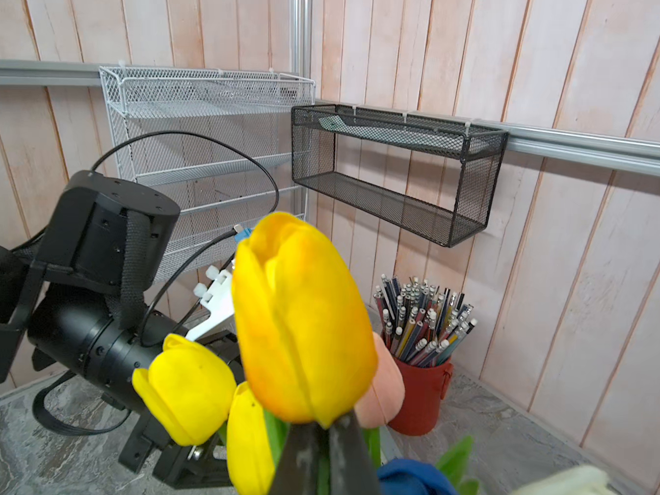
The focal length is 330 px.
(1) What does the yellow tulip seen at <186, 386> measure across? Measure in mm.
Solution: 41 millimetres.
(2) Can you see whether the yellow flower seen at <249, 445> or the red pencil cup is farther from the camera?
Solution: The red pencil cup.
